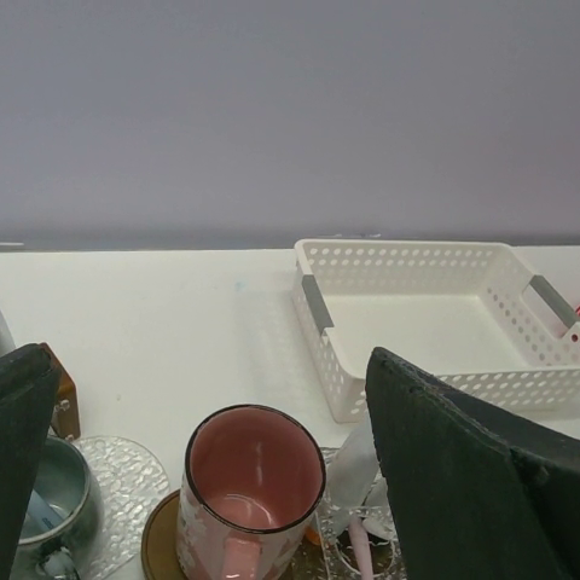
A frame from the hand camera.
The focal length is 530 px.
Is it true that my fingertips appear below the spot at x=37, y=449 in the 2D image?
No.
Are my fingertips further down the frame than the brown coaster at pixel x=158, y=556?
No.
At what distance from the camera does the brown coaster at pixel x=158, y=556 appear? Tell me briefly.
Its depth is about 0.383 meters.
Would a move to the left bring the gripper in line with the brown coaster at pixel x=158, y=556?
Yes.
